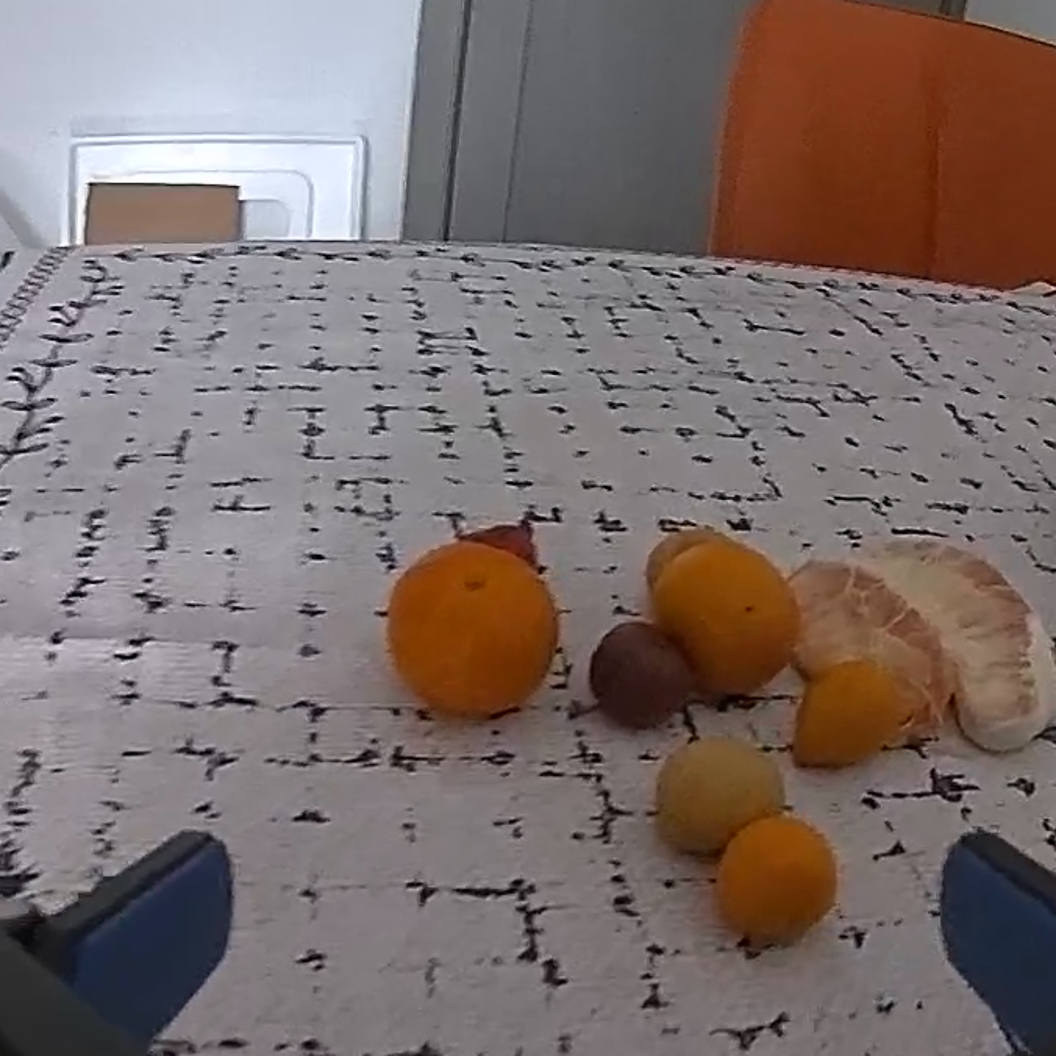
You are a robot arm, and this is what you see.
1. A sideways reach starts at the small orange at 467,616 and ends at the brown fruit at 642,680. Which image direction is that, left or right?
right
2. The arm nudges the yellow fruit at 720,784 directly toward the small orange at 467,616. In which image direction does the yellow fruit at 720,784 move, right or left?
left
